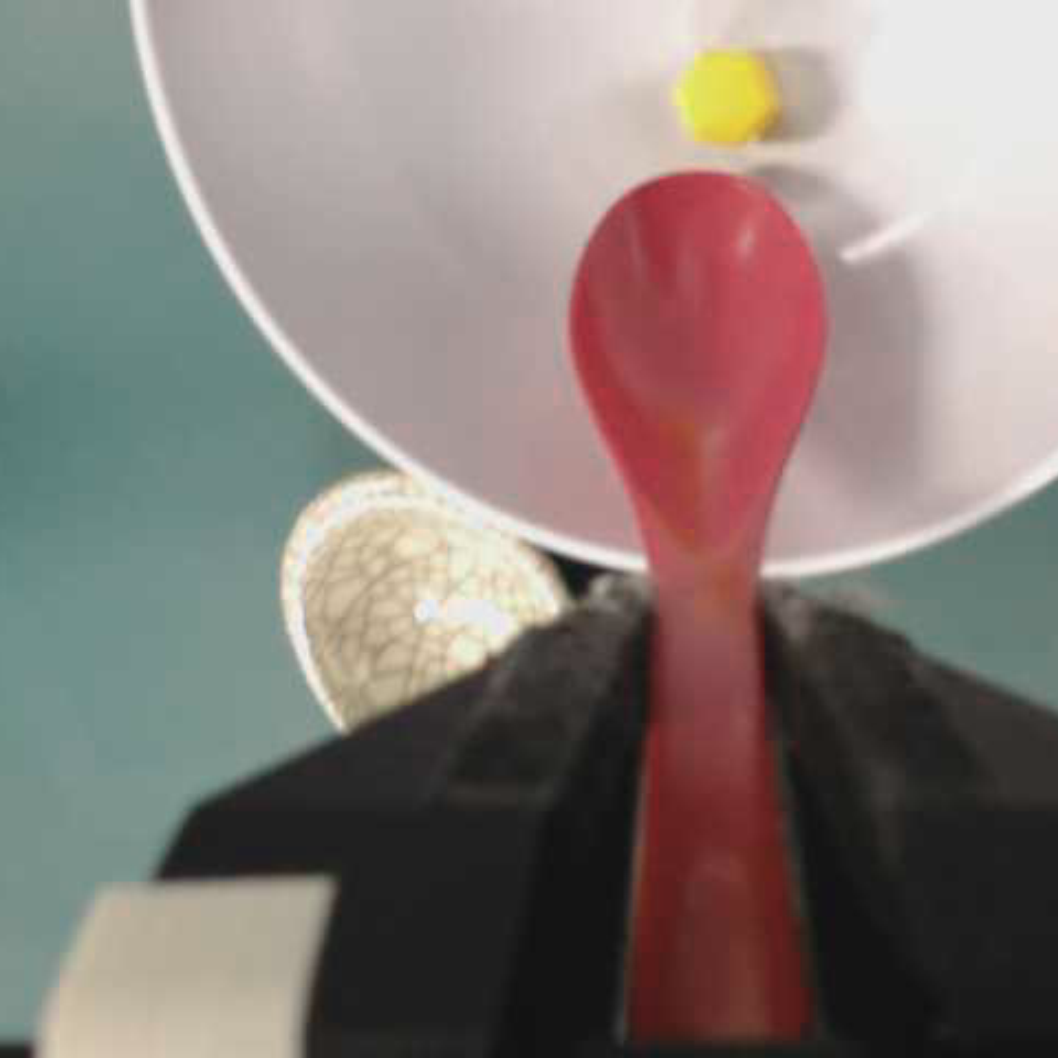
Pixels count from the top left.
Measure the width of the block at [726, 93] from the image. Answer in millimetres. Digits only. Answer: 15
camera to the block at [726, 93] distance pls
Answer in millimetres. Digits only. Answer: 209
